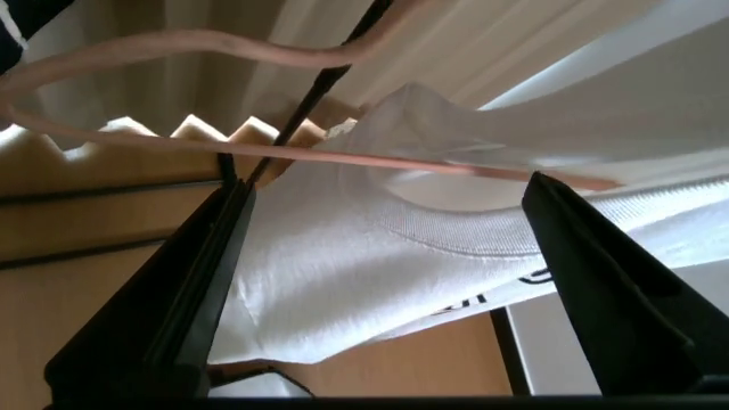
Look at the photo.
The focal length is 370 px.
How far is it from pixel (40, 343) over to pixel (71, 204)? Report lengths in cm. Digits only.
36
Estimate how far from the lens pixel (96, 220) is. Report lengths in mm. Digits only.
1021
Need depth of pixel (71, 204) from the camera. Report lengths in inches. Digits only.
40
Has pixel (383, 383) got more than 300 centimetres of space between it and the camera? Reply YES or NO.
NO
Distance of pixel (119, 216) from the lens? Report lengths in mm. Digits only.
1051
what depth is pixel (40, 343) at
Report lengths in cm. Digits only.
89
